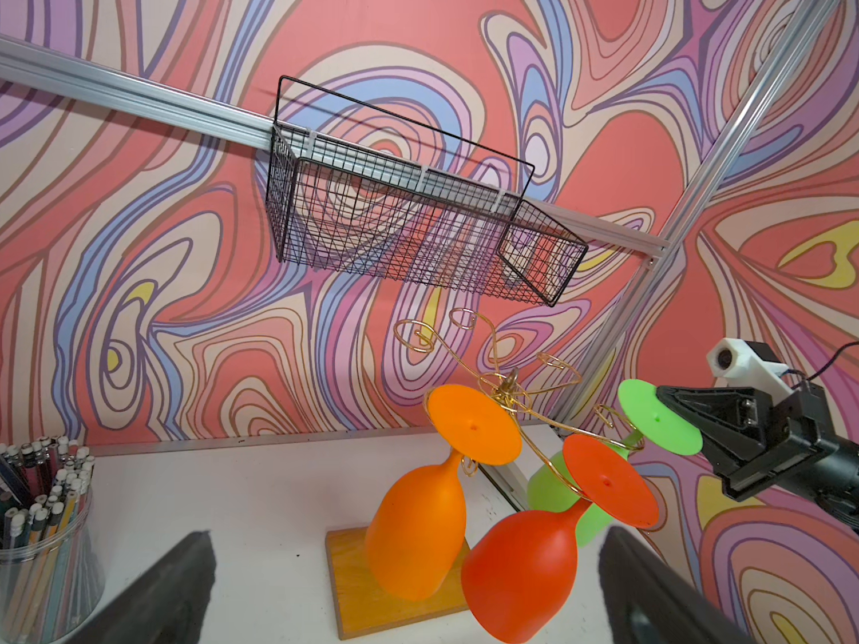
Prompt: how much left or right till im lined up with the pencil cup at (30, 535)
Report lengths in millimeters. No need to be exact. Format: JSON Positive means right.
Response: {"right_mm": -293}

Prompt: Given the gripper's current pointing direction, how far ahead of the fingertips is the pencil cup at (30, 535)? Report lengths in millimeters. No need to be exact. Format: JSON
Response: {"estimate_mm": 151}

